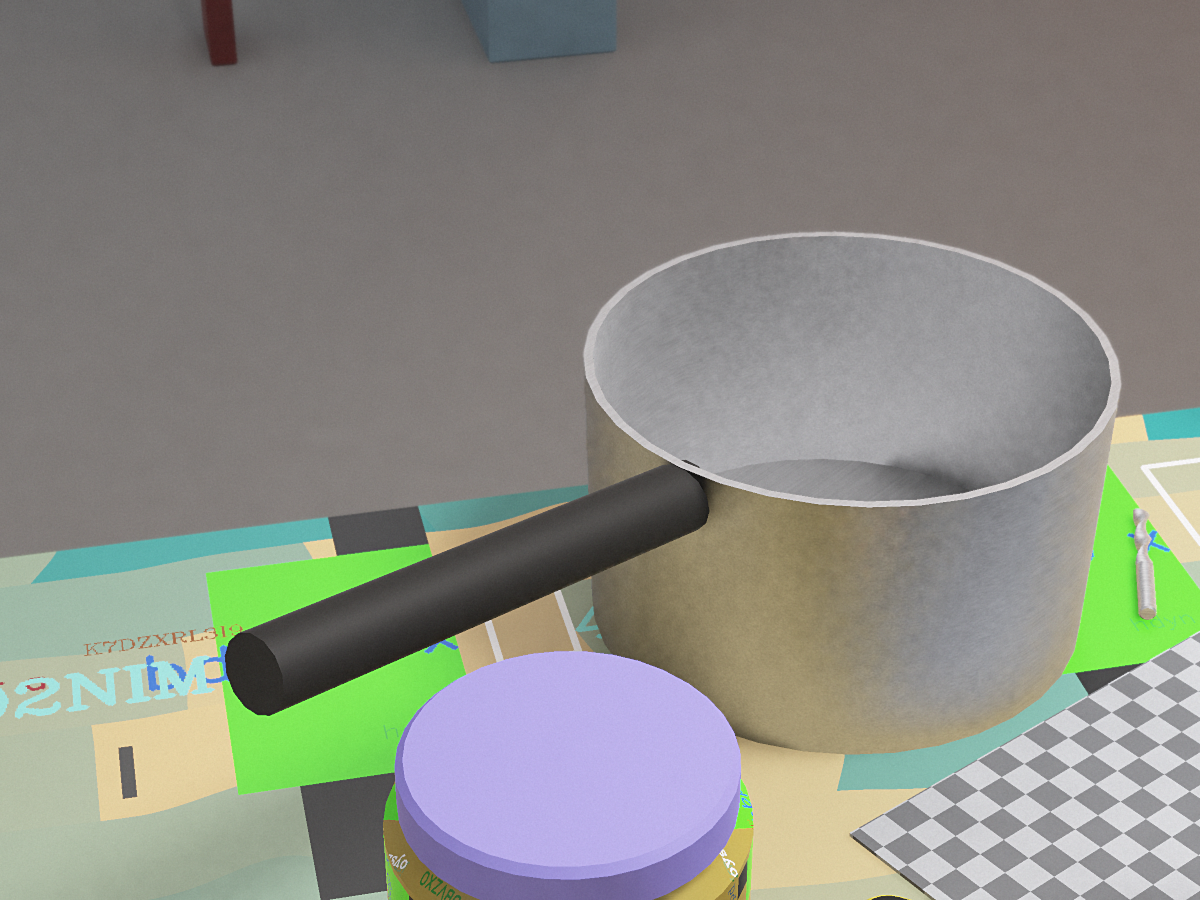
depth of pixel (688, 325): 827 mm
larger camera distance pixel (760, 853) or pixel (161, 314): pixel (161, 314)
camera proximity the pot located at (779, 572) vs pixel (745, 345): the pot located at (779, 572)
pixel (649, 610) z-depth: 747 mm
pixel (516, 59) distance to camera: 3116 mm
pixel (977, 876) z distance from camera: 694 mm
distance between the pot located at (779, 572) and pixel (649, 610): 57 mm
